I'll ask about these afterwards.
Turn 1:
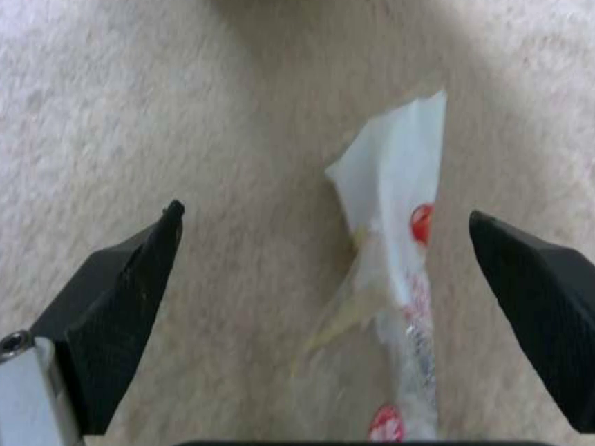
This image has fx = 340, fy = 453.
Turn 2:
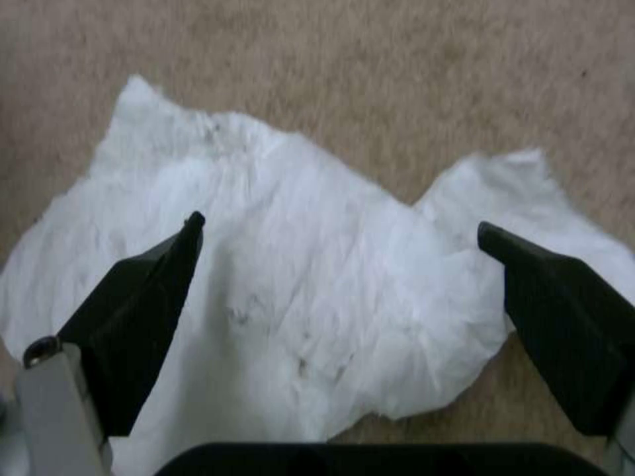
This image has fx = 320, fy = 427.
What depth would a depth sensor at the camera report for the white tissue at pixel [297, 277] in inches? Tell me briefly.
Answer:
About 5 inches from the camera.
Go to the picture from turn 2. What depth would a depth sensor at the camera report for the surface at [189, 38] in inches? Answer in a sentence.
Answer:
Its depth is about 7 inches.
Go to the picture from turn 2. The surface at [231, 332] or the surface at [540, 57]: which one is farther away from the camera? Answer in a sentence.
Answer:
It would be the surface at [540, 57].
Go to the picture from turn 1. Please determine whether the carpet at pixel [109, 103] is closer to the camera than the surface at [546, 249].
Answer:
nope
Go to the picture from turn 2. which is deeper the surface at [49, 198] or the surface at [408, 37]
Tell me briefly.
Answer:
the surface at [408, 37]
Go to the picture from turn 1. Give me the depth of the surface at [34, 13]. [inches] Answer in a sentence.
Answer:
The camera is 8 inches from the surface at [34, 13].
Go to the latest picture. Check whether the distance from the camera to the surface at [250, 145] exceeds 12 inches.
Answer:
nope
